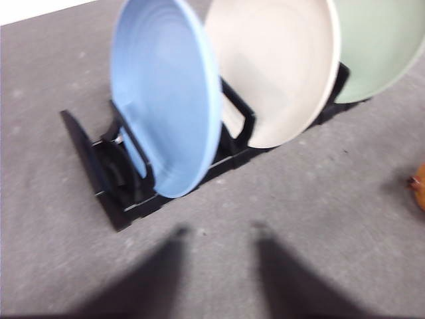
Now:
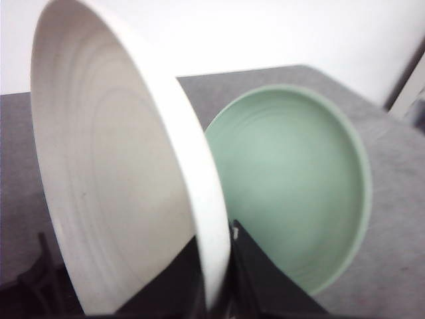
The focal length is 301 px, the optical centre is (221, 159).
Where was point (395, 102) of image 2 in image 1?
out of view
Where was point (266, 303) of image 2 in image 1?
on the gripper
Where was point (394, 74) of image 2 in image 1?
out of view
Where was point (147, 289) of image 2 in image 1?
on the gripper
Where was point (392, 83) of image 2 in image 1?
out of view
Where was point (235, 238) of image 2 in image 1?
on the gripper
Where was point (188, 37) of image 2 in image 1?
out of view
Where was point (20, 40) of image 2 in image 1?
out of view
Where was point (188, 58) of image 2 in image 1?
out of view
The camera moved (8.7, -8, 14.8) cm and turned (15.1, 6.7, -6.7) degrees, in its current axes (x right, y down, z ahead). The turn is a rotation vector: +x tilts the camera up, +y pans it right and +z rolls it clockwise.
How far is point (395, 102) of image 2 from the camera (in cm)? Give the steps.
In image 1: out of view, so can't triangulate
Depth by eye ≈ 141.1 cm
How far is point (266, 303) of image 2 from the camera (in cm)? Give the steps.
In image 1: it moves with the camera, so can't triangulate
Depth by eye ≈ 7.2 cm
